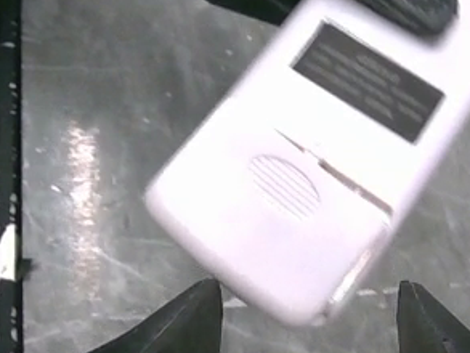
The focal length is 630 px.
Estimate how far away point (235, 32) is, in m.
0.38
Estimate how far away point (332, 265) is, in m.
0.15
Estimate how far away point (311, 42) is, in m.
0.16
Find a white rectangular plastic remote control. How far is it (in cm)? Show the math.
Pixel: (291, 190)
Opposite edges: (283, 26), (442, 158)
Size in pixels = √((442 − 283)² + (158 − 26)²) = 207 px
Real size ≈ 5.3 cm
Distance from the camera = focal length × real size ÷ size in pixels = 630 × 5.3 ÷ 207 = 16.1 cm
